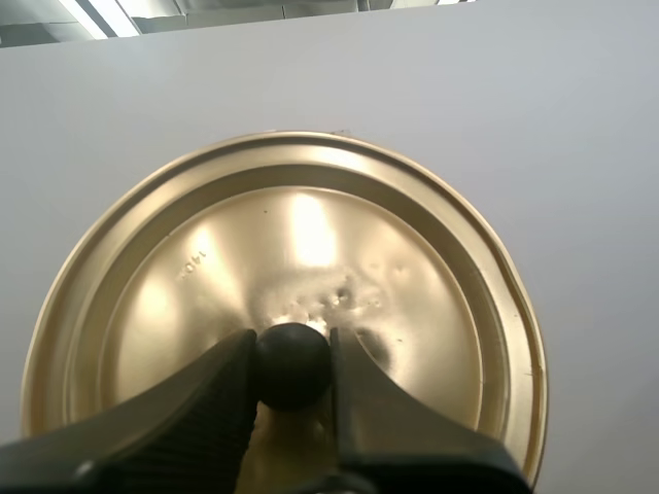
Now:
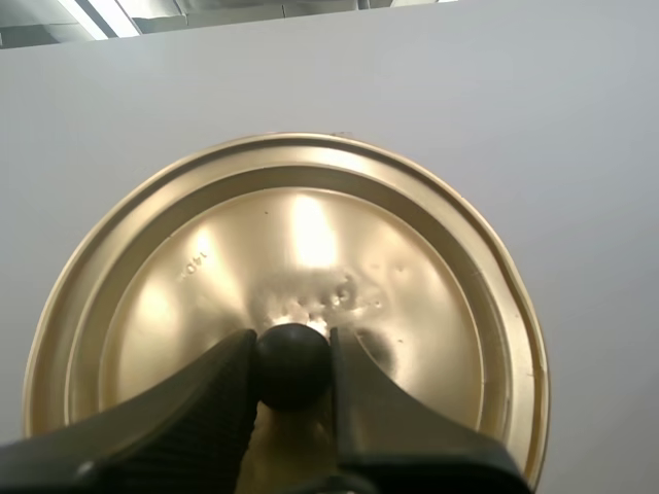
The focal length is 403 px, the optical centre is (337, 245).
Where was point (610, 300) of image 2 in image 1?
[609, 301]
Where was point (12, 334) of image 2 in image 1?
[11, 335]
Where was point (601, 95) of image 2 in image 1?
[601, 96]
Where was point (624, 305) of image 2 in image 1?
[623, 306]
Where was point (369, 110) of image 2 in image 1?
[369, 111]
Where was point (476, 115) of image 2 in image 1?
[476, 116]
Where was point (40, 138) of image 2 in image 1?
[39, 137]
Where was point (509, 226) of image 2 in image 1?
[508, 227]
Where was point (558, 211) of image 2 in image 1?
[558, 212]
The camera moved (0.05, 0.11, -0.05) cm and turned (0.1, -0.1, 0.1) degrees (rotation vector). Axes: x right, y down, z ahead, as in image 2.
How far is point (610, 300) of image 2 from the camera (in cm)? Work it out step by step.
Same point in image 1: (609, 301)
Lens distortion: small
Corrected for the turn = (609, 301) rotated by (-0.1, 0.1, -0.1) degrees = (610, 301)
Parallax in y = 301 − 300 = 1 px, too small to triangulate
Estimated depth ≈ 41.3 cm
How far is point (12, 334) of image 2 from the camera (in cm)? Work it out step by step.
Same point in image 1: (11, 335)
Lens distortion: small
Corrected for the turn = (11, 335) rotated by (-0.1, 0.1, -0.1) degrees = (12, 336)
Parallax in y = 336 − 334 = 2 px, too small to triangulate
Estimated depth ≈ 36.2 cm
